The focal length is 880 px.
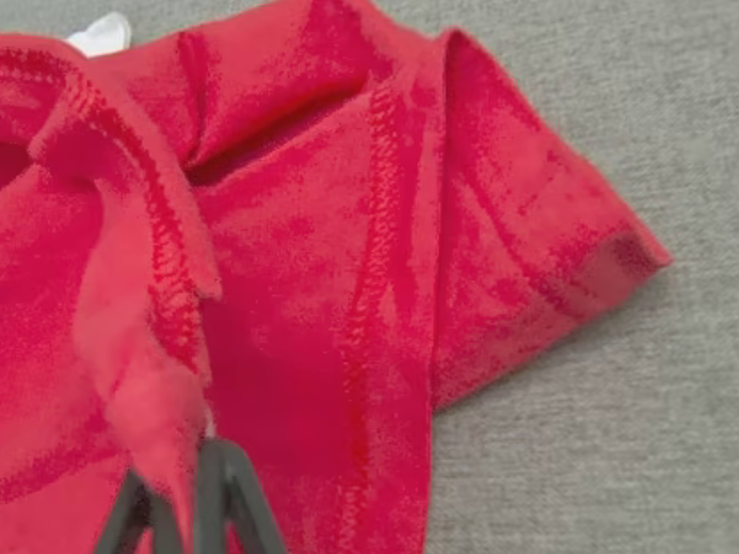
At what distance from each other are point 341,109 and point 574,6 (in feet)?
0.20

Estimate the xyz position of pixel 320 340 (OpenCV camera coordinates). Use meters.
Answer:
(-0.009, 0.012, 0.167)

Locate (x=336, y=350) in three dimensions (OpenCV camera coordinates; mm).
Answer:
(-6, 14, 165)

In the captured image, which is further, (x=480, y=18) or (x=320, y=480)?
(x=480, y=18)

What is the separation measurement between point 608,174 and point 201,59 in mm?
92

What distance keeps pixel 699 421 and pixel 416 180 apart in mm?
64

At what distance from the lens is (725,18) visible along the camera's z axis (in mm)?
205

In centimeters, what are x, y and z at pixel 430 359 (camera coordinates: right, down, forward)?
(1.0, 1.5, 15.9)

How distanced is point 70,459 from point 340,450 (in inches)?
1.97

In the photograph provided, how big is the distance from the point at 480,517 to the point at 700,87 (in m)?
0.10

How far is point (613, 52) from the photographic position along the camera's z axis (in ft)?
0.68

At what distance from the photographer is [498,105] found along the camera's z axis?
0.18m

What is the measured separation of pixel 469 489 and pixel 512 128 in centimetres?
6.7

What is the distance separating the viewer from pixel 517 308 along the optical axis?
156mm

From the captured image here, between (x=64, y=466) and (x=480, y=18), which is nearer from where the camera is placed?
(x=64, y=466)

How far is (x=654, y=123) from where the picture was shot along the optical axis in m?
0.19

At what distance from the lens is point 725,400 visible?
15.5cm

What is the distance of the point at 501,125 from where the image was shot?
0.18 meters

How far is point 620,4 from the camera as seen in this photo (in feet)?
0.71

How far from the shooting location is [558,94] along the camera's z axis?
203mm
